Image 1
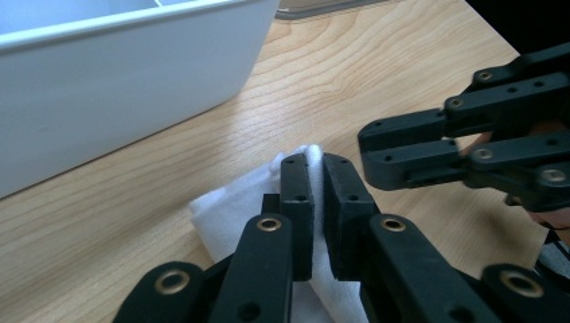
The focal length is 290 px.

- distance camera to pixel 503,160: 14.9 cm.
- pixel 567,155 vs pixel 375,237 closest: Pixel 375,237.
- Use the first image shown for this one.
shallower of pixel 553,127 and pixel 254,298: Pixel 254,298.
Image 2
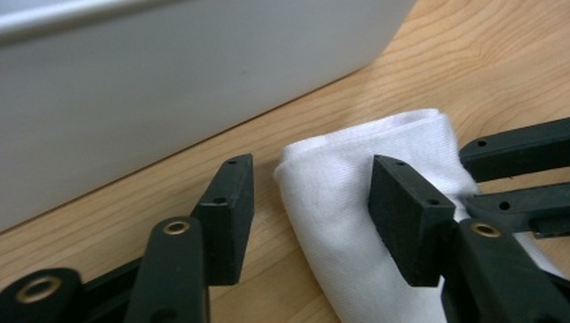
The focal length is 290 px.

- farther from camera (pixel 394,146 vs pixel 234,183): Pixel 394,146.
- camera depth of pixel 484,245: 7.0 cm.
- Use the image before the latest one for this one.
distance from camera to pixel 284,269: 5.9 cm.
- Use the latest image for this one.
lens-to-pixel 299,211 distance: 14.9 cm.
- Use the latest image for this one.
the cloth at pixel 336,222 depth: 14.4 cm.
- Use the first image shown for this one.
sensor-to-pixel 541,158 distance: 14.5 cm.
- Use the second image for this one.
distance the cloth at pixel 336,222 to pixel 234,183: 6.9 cm.
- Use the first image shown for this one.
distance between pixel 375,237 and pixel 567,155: 14.1 cm.
